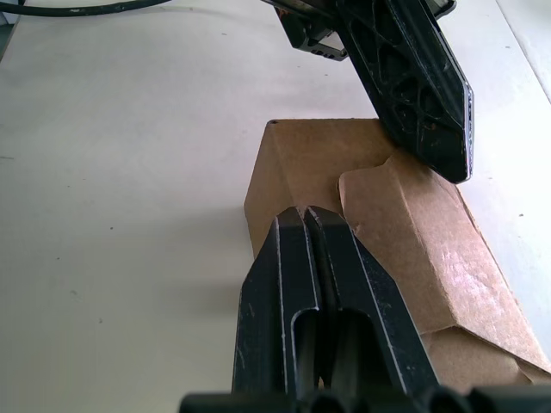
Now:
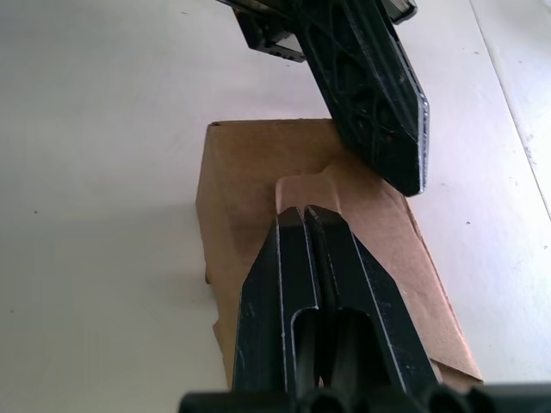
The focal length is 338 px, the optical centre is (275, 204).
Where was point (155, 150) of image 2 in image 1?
[204, 156]
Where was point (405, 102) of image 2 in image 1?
moved
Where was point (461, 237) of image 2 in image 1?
[515, 229]
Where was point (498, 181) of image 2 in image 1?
[546, 171]
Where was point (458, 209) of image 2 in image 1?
[509, 202]
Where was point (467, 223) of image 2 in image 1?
[521, 215]
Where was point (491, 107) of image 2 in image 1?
[529, 99]
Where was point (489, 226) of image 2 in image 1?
[543, 218]
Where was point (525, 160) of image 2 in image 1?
out of view
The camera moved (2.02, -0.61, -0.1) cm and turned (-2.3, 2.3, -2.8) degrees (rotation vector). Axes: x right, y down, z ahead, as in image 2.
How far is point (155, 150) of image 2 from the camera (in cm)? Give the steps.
In image 1: (204, 156)
Lens distortion: small
With the camera's turn undone = (204, 156) rotated by (2.3, -2.3, 2.8) degrees = (192, 138)
Shift in x = 192 - 155 = 37 px
Pixels from centre = 192 - 275 = -83 px
Depth = (focal length × move right - pixels from centre × move ahead) / shift = (338 × 2.02 - (-83) × (-0.1)) / 37 = (682.76 - 8.3) / 37 = 674.46 / 37 = 18.2 cm
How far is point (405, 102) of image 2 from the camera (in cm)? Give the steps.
In image 1: it moved, so can't triangulate
Depth by eye ≈ 10.3 cm
